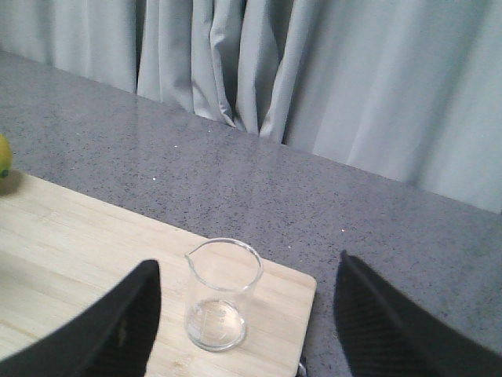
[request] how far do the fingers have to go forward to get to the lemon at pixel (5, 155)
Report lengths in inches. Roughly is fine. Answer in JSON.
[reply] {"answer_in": 9}
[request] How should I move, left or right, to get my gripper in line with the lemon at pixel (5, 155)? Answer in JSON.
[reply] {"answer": "left"}
